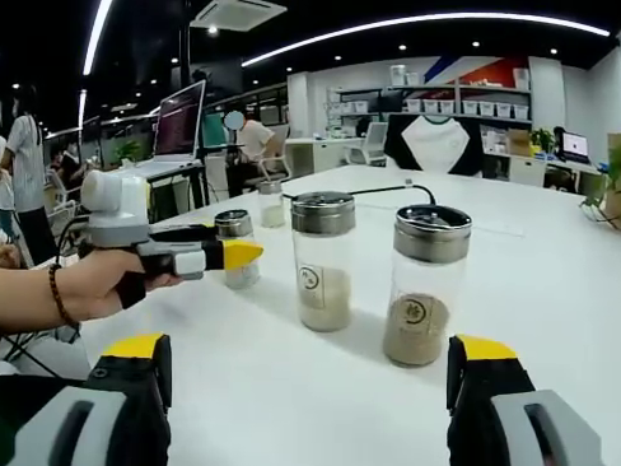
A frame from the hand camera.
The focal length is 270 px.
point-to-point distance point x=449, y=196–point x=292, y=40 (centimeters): 457
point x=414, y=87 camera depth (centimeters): 435
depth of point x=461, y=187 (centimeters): 75
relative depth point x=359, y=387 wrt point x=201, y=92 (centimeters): -46
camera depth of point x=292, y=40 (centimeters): 379
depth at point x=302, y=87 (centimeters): 586
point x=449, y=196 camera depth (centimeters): 66
